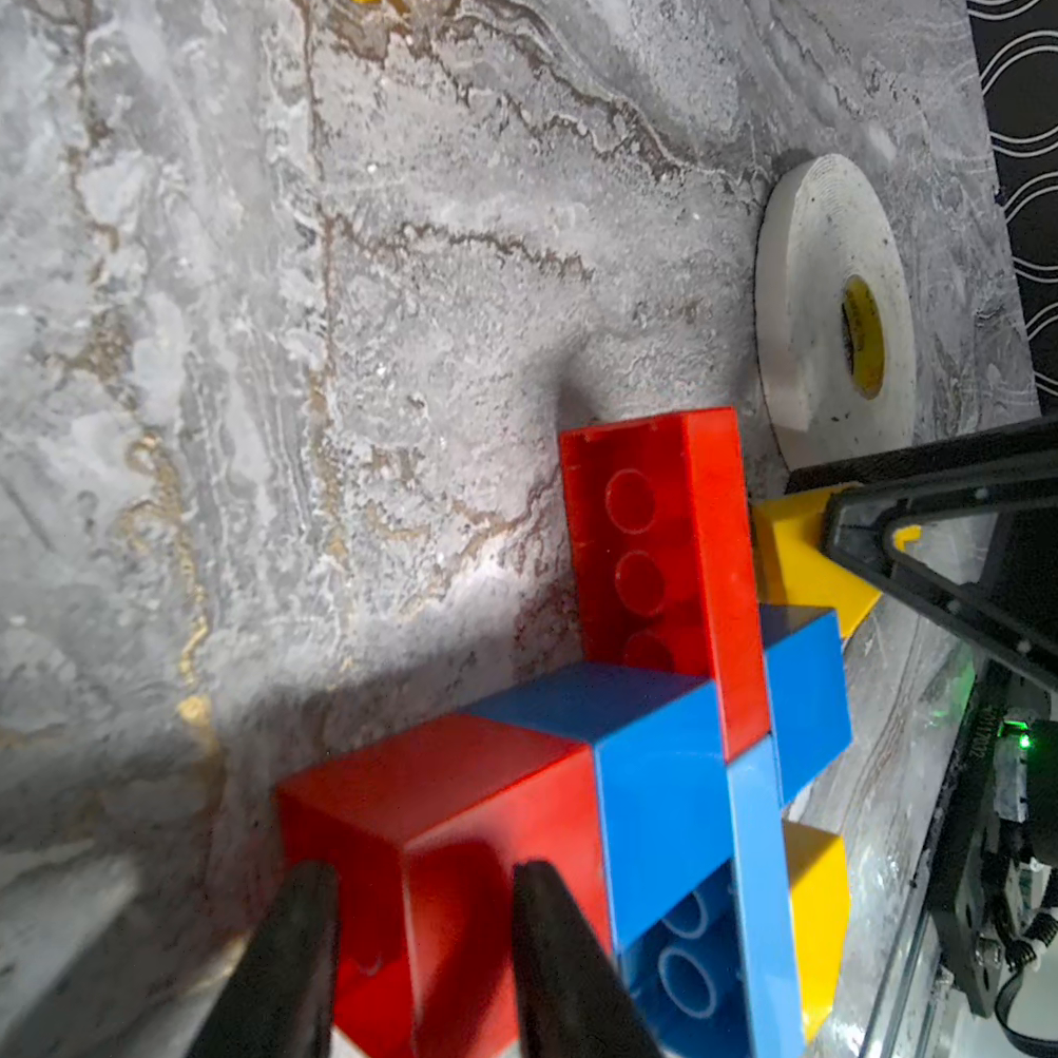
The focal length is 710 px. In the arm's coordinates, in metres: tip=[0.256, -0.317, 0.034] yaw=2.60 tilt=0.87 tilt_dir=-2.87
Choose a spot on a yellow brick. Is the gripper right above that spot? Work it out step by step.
Yellow brick: at (820, 895)
Going straight down, the gripper lands at: (428, 908)
Offset right in the picture ≈ 0.113 m
Offset up in the picture ≈ -0.025 m
Picture right, in the arm's axes = (cos(yaw), sin(yaw)) = (cos(2.60), sin(2.60)) = (-0.857, 0.516)
Picture up, in the arm's axes = (-sin(yaw), cos(yaw)) = (-0.516, -0.857)
Move = offset right · picture right + offset up · picture up = 0.113 · (-0.857, 0.516) + (-0.025) · (-0.516, -0.857) = (-0.084, 0.080) m
Target = tip + move = (0.256, -0.317) + (-0.084, 0.080) = (0.172, -0.237) m
Length of the move = √((-0.084)² + 0.080²) = 0.116 m
Lined up (within 0.02 m)? 0.116 ≥ 0.02, so no
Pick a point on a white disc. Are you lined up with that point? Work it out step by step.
White disc: at (834, 341)
Going straight down, the gripper lands at: (428, 908)
Offset right in the picture ≈ 0.187 m
Offset up in the picture ≈ 0.117 m
Picture right, in the arm's axes = (cos(yaw), sin(yaw)) = (cos(2.60), sin(2.60)) = (-0.857, 0.516)
Picture up, in the arm's axes = (-sin(yaw), cos(yaw)) = (-0.516, -0.857)
Move = offset right · picture right + offset up · picture up = 0.187 · (-0.857, 0.516) + 0.117 · (-0.516, -0.857) = (-0.221, -0.004) m
Target = tip + move = (0.256, -0.317) + (-0.221, -0.004) = (0.035, -0.321) m
Length of the move = √((-0.221)² + (-0.004)²) = 0.221 m
Lined up (within 0.02 m)? 0.221 ≥ 0.02, so no
